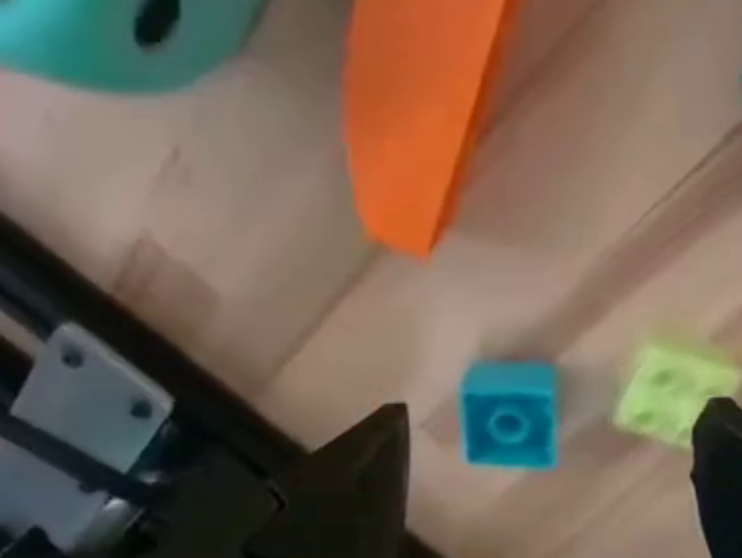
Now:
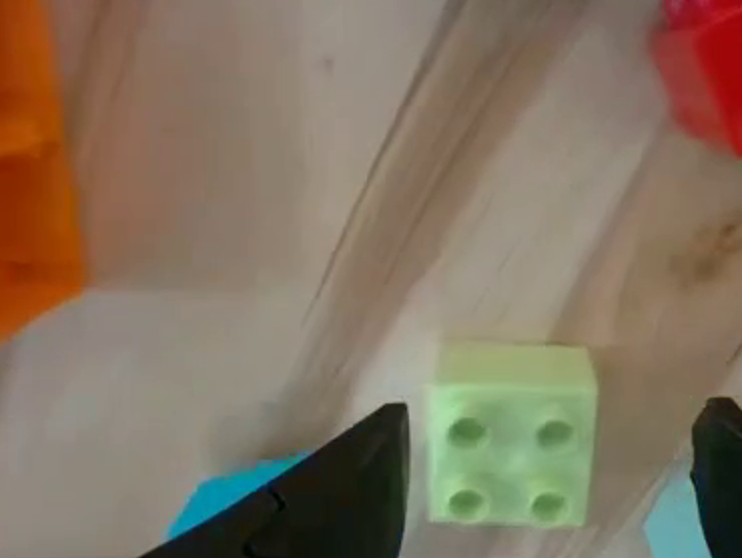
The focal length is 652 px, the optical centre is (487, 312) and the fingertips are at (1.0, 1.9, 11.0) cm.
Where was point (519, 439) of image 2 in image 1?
[689, 391]
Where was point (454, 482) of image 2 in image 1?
[642, 405]
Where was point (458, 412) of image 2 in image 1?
[660, 365]
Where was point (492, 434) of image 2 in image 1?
[676, 384]
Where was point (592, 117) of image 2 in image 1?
out of view
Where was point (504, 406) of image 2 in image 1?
[688, 369]
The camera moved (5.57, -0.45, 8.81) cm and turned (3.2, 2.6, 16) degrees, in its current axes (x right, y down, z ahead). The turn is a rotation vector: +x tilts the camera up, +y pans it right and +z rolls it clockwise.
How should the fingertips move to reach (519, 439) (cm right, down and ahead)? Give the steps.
In image 1: (689, 391)
Lens distortion: small
With the camera's turn undone = (689, 391) rotated by (-3.2, -2.6, -16) degrees = (677, 372)
Shift in x = 677 - 519 = 158 px
Pixels from centre = 677 - 487 = 190 px
Depth = (focal length × move right - pixels from centre × move ahead) / shift = (652 × 5.57 - 190 × 8.81) / 158 = (3631.64 - 1673.9) / 158 = 1957.74 / 158 = 12.4 cm
Right of the camera = (x - centre x) × depth / focal length = (519 - 487) × 12.4 / 652 = 0.6 cm
Down from the camera = (y - centre y) × depth / focal length = (439 - 312) × 12.4 / 652 = 2.4 cm
Offset = (right, down, depth) - fingertips = (0.6, 2.4, 12.4) - (1.0, 1.9, 11.0) = (-0.4, 0.5, 1.4) cm
Would closing now pinch that exact spot? maybe
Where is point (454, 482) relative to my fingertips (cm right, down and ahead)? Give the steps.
In image 1: (642, 405)
Lens distortion: small
With the camera's turn undone = (642, 405) rotated by (-3.2, -2.6, -16) degrees = (637, 399)
Shift in x = 637 - 454 = 183 px
Pixels from centre = 637 - 487 = 150 px
Depth = (focal length × move right - pixels from centre × move ahead) / shift = (652 × 5.57 - 150 × 8.81) / 183 = (3631.64 - 1321.5) / 183 = 2310.14 / 183 = 12.6 cm
Right of the camera = (x - centre x) × depth / focal length = (454 - 487) × 12.6 / 652 = -0.6 cm
Down from the camera = (y - centre y) × depth / focal length = (482 - 312) × 12.6 / 652 = 3.3 cm
Offset = (right, down, depth) - fingertips = (-0.6, 3.3, 12.6) - (1.0, 1.9, 11.0) = (-1.6, 1.4, 1.6) cm
Would closing now pinch that exact spot? no
